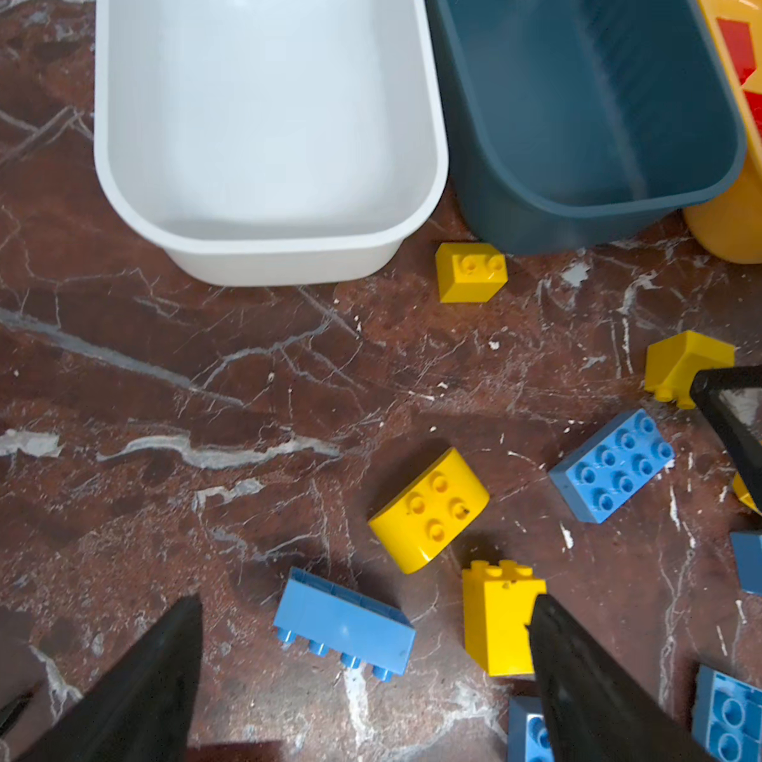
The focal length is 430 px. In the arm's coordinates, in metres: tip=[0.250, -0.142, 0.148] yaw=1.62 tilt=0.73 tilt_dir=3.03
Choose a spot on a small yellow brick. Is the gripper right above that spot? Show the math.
Small yellow brick: pixel (504, 588)
Spot straight below the gripper: (320, 552)
Offset right in the image: about 0.087 m
Offset up in the image: about -0.014 m
Image right, in the arm's axes = (cos(yaw), sin(yaw)) = (cos(1.62), sin(1.62)) = (-0.049, 0.999)
Image up, in the arm's axes = (-sin(yaw), cos(yaw)) = (-0.999, -0.049)
Move = offset right * image right + offset up * image up = 0.087 * (-0.049, 0.999) + (-0.014) * (-0.999, -0.049) = (0.010, 0.088) m
Target = tip + move = (0.250, -0.142) + (0.010, 0.088) = (0.260, -0.054) m
Distance to move = sqrt(0.010^2 + 0.088^2) = 0.089 m
Lined up (within 0.02 m)? 0.089 >= 0.02, so no
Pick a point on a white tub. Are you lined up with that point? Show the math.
White tub: pixel (272, 144)
Spot straight below the gripper: (320, 552)
Offset right in the image: about -0.037 m
Offset up in the image: about 0.230 m
Image right, in the arm's axes = (cos(yaw), sin(yaw)) = (cos(1.62), sin(1.62)) = (-0.049, 0.999)
Image up, in the arm's axes = (-sin(yaw), cos(yaw)) = (-0.999, -0.049)
Move = offset right * image right + offset up * image up = -0.037 * (-0.049, 0.999) + 0.230 * (-0.999, -0.049) = (-0.228, -0.048) m
Target = tip + move = (0.250, -0.142) + (-0.228, -0.048) = (0.022, -0.190) m
Distance to move = sqrt((-0.228)^2 + (-0.048)^2) = 0.233 m
Lined up (within 0.02 m)? 0.233 >= 0.02, so no
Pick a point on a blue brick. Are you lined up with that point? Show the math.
Blue brick: pixel (623, 456)
Spot straight below the gripper: (320, 552)
Offset right in the image: about 0.170 m
Offset up in the image: about 0.048 m
Image right, in the arm's axes = (cos(yaw), sin(yaw)) = (cos(1.62), sin(1.62)) = (-0.049, 0.999)
Image up, in the arm's axes = (-sin(yaw), cos(yaw)) = (-0.999, -0.049)
Move = offset right * image right + offset up * image up = 0.170 * (-0.049, 0.999) + 0.048 * (-0.999, -0.049) = (-0.056, 0.167) m
Target = tip + move = (0.250, -0.142) + (-0.056, 0.167) = (0.194, 0.025) m
Distance to move = sqrt((-0.056)^2 + 0.167^2) = 0.176 m
Lined up (within 0.02 m)? 0.176 >= 0.02, so no
